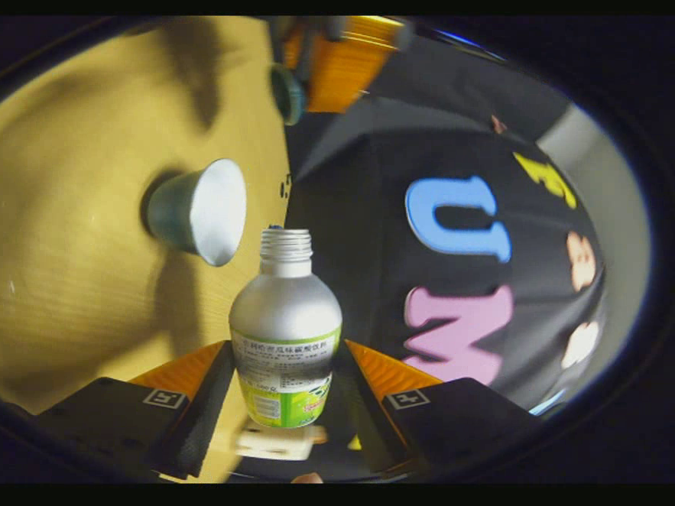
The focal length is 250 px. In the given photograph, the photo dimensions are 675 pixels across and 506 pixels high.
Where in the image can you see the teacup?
[199, 212]

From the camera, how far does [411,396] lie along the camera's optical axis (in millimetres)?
80

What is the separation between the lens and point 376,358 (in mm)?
123

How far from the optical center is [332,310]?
0.125m

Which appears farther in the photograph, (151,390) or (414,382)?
(414,382)

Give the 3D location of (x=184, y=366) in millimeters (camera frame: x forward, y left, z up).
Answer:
(92, 70, -61)

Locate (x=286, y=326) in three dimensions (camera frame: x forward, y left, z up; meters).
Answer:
(0.108, 0.022, -0.038)

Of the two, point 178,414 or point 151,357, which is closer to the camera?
point 178,414

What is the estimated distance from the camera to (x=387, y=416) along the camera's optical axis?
0.073 m

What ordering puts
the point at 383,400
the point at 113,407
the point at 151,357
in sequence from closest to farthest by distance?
the point at 113,407, the point at 383,400, the point at 151,357

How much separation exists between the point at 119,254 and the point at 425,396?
6.30 inches

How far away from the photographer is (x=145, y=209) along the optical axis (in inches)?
4.35

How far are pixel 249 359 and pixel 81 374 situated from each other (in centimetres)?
9.1

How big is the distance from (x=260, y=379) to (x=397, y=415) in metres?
0.077

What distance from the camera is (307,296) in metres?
0.118

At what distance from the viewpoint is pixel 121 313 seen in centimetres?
9.2

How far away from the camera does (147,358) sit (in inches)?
4.29

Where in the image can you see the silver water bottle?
[284,311]

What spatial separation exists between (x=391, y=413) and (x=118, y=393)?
0.103m
